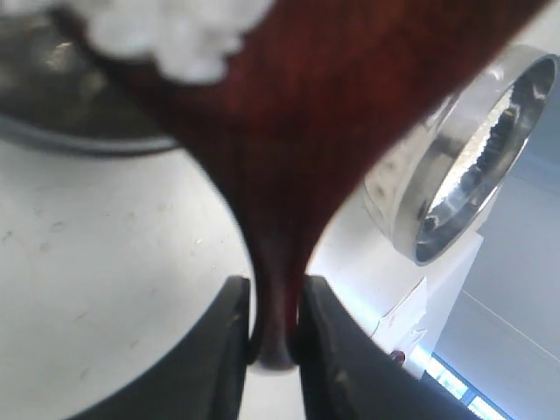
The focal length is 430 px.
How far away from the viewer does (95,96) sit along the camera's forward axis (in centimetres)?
13.1

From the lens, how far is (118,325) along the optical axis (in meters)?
0.199

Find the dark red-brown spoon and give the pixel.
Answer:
[297, 131]

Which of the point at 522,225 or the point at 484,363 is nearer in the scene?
the point at 522,225

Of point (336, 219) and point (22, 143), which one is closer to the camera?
point (22, 143)

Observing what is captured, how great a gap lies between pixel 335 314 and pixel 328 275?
0.266 metres

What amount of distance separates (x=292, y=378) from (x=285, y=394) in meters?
0.022

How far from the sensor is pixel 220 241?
0.722 ft

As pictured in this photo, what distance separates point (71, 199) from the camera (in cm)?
14.7

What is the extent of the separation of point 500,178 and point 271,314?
25.9 cm

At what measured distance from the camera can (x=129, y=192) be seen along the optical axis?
0.162 m

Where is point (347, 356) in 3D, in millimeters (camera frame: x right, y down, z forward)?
(12, 30, 78)

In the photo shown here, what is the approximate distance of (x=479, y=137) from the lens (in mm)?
298

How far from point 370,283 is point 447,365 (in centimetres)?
220.3

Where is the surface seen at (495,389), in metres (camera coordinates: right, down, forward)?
(1.028, 0.940, 2.065)

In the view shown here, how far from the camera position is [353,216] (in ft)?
1.071

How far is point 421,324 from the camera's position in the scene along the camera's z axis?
0.798m

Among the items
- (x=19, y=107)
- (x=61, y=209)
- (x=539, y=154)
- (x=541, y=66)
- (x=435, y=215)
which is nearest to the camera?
(x=19, y=107)

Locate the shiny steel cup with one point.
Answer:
[464, 166]
